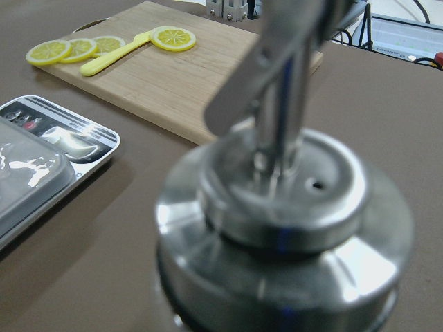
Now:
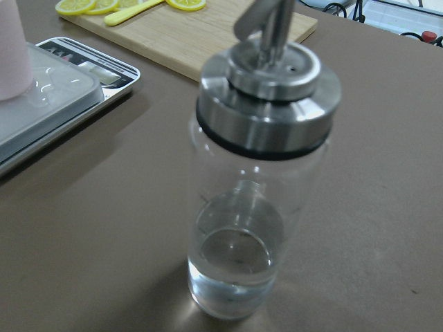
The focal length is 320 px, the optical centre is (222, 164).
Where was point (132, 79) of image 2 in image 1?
[110, 148]
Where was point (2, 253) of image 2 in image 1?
out of view
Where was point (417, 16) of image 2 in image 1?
[427, 33]
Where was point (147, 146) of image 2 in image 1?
[129, 238]
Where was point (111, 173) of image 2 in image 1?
[81, 283]
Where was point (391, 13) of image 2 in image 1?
[398, 32]
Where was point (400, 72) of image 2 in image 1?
[424, 112]
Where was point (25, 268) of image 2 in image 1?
out of view
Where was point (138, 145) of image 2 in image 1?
[117, 238]
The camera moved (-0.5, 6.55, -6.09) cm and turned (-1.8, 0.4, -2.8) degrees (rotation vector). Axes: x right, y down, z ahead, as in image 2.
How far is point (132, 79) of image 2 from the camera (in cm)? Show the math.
In image 1: (110, 148)
Lens distortion: small
With the camera's turn undone = (110, 148) rotated by (1.8, -0.4, 2.8) degrees = (108, 132)
Shift in y = 132 - 79 = 53 px
Pixels from centre = 132 - 164 = -32 px
Depth = (focal length · move down - pixels from centre · move ahead) / shift = (320 · 6.55 - (-32) · (-6.09)) / 53 = (2096 - 194.88) / 53 = 1901.12 / 53 = 35.9 cm
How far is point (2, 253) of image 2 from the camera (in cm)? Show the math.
In image 1: out of view, so can't triangulate
Depth by eye ≈ 23.5 cm
